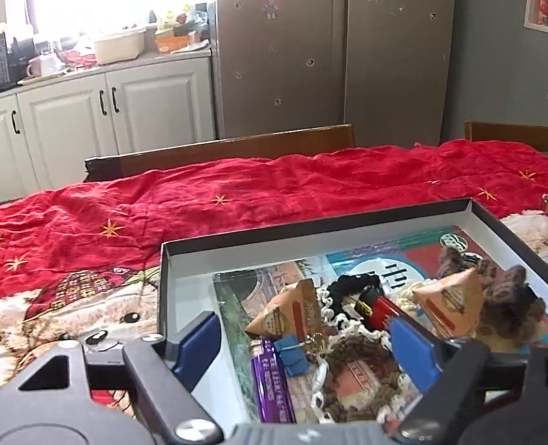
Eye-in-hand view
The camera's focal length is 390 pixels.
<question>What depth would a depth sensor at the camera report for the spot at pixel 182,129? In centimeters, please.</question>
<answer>164 cm</answer>
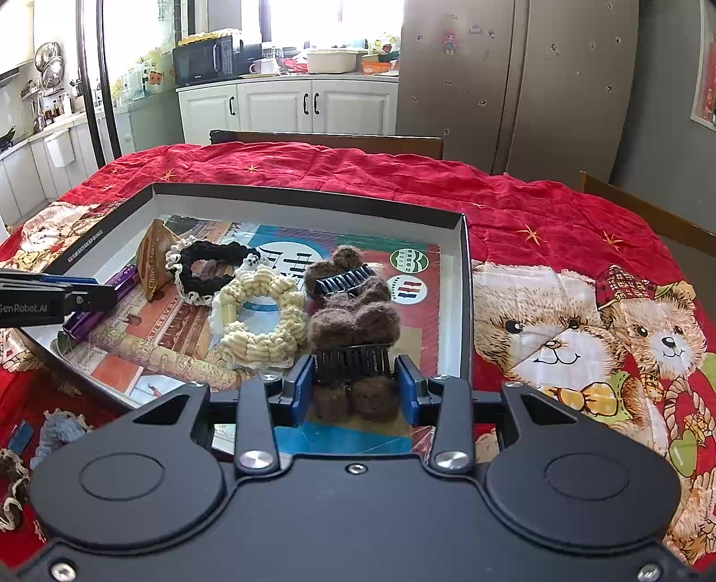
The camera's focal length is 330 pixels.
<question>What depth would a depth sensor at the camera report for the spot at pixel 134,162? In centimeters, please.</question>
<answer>48 cm</answer>
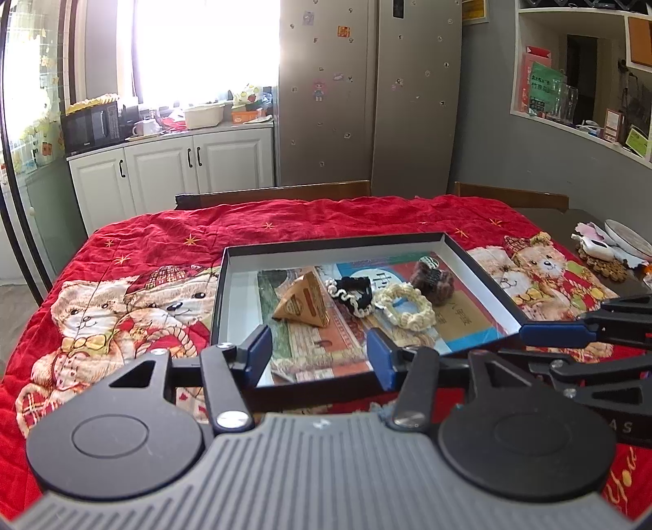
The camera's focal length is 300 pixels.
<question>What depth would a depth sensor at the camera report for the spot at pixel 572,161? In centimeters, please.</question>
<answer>80 cm</answer>
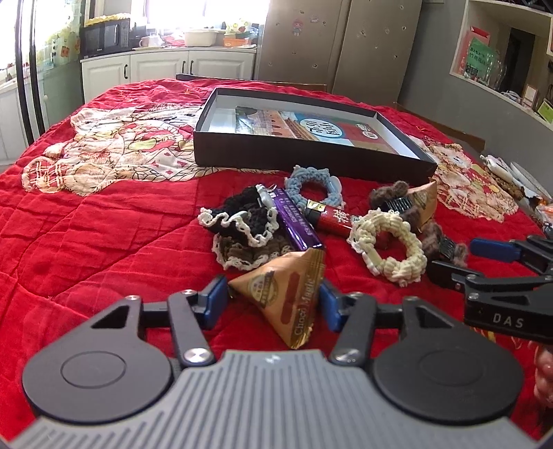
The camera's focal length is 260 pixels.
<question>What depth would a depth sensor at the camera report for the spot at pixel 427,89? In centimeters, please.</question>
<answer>120 cm</answer>
